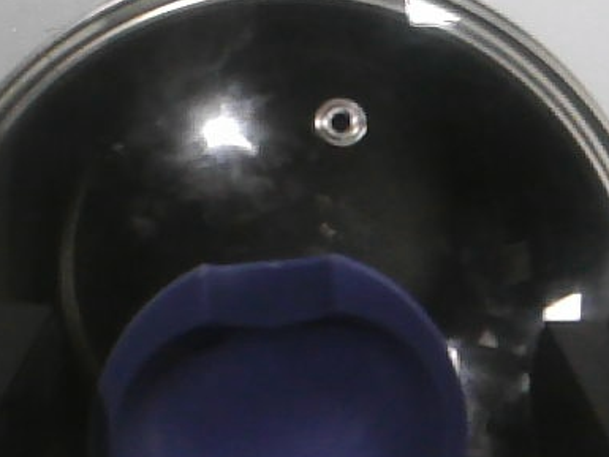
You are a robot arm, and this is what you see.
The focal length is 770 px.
Now determine: pixel x=574, y=355 or pixel x=206, y=407, which is farther from the camera? -> pixel x=206, y=407
how far is pixel x=206, y=407 from pixel x=538, y=103 in real life
A rough figure will do. Write numbers in words. -> ninety-five millimetres
Which has the lower depth value, pixel x=166, y=426 or pixel x=196, y=103? -> pixel x=166, y=426
Between pixel x=166, y=426 and pixel x=121, y=10, how far is it? A rough figure will do. Write numbers in words. -> eighty-five millimetres
How far are pixel x=196, y=103 and pixel x=574, y=355 from each other? A rough figure will do. Write numbers in words. -> one hundred eleven millimetres
Of the two, pixel x=121, y=10 and pixel x=429, y=337, which is closest to the camera? -> pixel x=429, y=337
What's the depth of pixel x=538, y=103 in this frame? A rough figure will do. Write numbers in words. -> one hundred sixty-five millimetres
